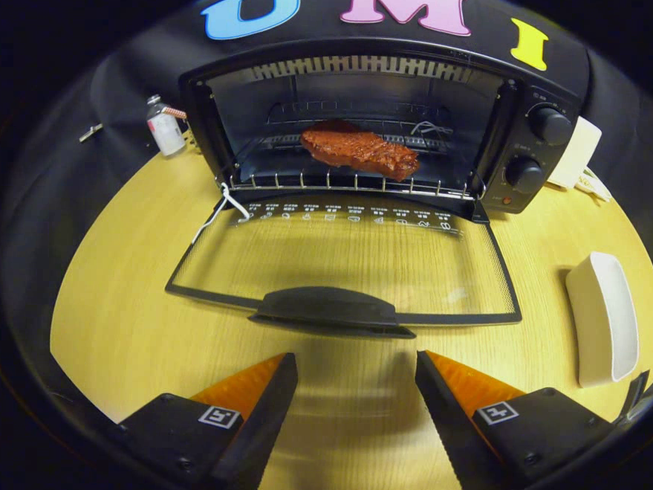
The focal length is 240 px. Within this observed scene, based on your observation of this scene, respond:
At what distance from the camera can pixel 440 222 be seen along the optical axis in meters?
0.22

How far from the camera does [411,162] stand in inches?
6.80

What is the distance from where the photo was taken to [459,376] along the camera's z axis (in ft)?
0.30

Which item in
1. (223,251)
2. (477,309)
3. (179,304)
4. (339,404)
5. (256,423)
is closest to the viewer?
(256,423)

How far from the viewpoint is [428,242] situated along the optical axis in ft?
0.69

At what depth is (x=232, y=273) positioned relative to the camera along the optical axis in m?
0.21

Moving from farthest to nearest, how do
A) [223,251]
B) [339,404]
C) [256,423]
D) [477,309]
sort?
[223,251] > [477,309] > [339,404] > [256,423]

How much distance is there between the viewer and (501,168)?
0.16 metres

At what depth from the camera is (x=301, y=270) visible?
205 millimetres

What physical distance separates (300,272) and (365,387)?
0.12 meters

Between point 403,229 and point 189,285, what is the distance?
21.4 centimetres

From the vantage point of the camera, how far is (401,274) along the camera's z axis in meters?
0.19

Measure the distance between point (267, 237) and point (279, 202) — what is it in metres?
0.05

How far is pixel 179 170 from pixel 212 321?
15.08 inches

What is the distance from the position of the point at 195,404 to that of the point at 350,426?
0.10 meters

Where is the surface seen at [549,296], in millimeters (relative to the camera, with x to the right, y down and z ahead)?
(208, 51, 152)

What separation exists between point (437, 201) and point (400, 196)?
1.55 inches

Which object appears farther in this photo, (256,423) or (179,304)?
(179,304)

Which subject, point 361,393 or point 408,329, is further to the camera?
point 408,329

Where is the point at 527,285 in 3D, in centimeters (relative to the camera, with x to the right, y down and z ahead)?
(18.5, 4.0, 16.6)

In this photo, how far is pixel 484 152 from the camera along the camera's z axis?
0.16 metres

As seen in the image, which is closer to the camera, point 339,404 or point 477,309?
point 339,404

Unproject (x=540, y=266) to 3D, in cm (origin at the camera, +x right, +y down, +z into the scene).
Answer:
(21.6, 2.1, 17.5)
